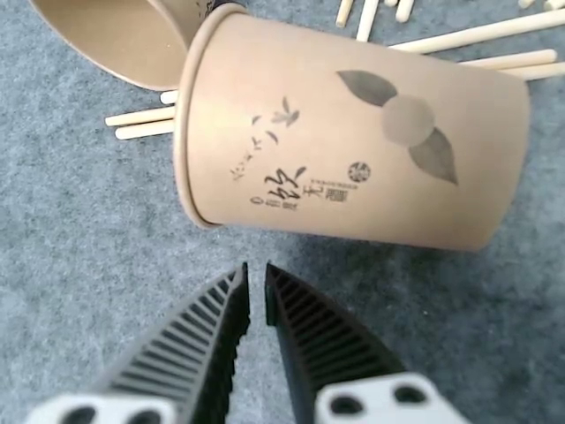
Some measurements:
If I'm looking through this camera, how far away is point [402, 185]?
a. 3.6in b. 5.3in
a
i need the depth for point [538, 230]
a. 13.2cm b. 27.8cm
a
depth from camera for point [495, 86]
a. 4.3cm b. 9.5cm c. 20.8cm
b
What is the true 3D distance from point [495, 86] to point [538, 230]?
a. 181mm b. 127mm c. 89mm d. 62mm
d
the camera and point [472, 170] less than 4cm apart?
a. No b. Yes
a
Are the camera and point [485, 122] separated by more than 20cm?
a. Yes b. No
b
